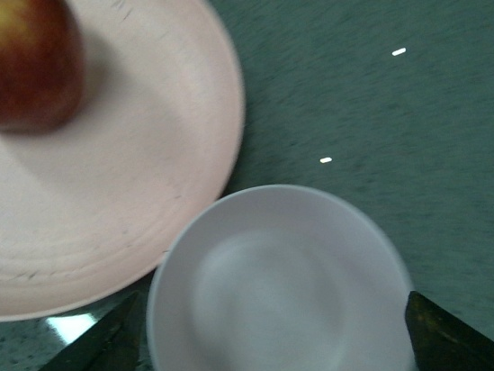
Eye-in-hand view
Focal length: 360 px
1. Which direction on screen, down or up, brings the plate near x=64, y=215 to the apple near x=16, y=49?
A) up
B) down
A) up
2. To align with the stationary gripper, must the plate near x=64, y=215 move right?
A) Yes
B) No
A) Yes
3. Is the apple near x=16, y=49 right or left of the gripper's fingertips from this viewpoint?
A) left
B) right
A) left
